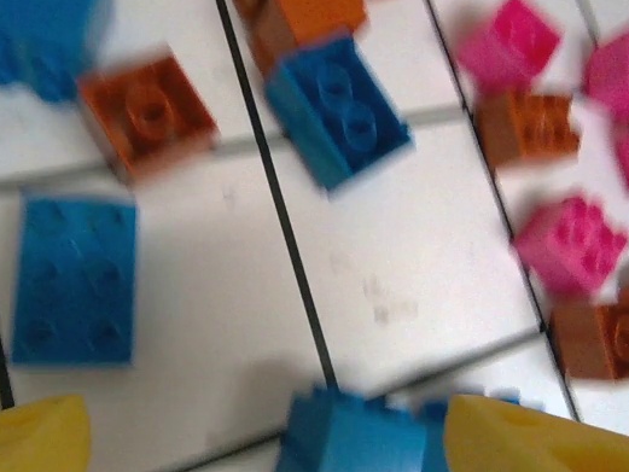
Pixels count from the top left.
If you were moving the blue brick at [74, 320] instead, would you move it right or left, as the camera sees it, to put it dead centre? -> right
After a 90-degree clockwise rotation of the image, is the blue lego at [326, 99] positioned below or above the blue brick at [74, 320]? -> below
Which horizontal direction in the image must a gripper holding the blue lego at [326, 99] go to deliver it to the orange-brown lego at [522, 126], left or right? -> right
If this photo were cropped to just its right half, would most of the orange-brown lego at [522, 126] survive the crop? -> yes
